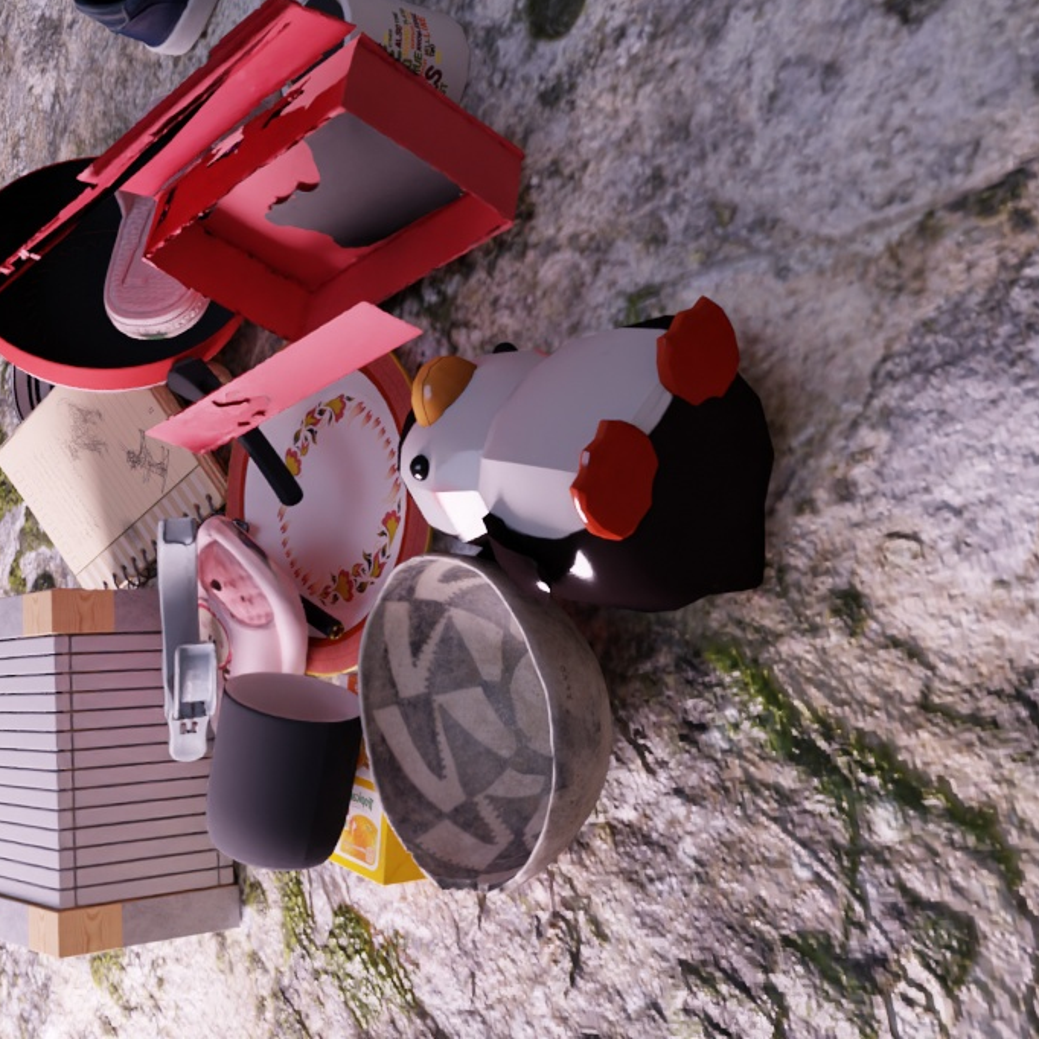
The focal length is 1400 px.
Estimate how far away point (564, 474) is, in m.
0.613
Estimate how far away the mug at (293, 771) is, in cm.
84.1
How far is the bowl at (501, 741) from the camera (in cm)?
73.6
